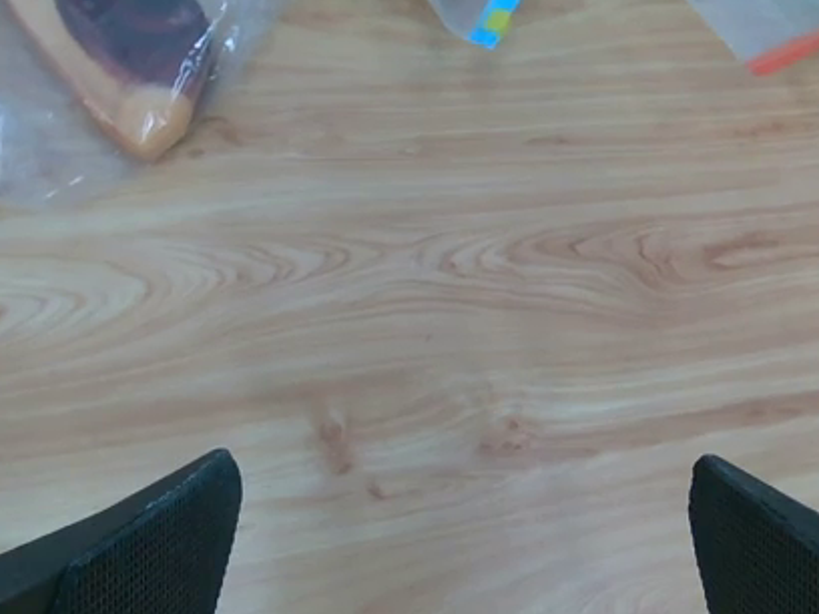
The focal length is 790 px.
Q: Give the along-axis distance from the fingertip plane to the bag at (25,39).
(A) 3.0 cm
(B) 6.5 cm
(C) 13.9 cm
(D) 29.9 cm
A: D
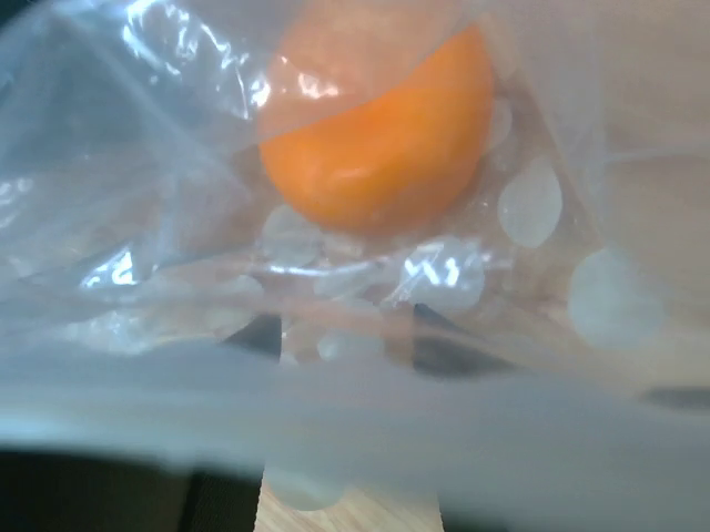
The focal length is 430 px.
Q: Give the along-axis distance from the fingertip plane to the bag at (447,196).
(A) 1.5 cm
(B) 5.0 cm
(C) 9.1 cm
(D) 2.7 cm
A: B
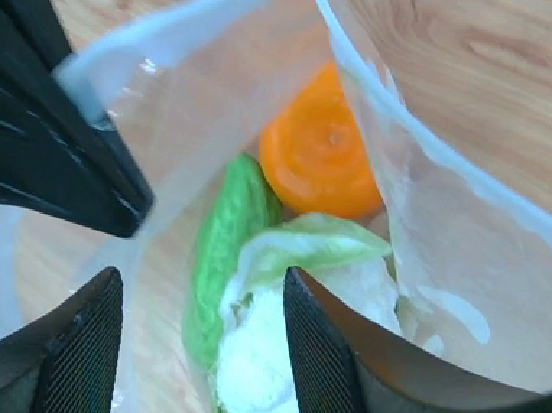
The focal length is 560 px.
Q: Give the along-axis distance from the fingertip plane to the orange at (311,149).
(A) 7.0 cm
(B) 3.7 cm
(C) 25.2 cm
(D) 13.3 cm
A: D
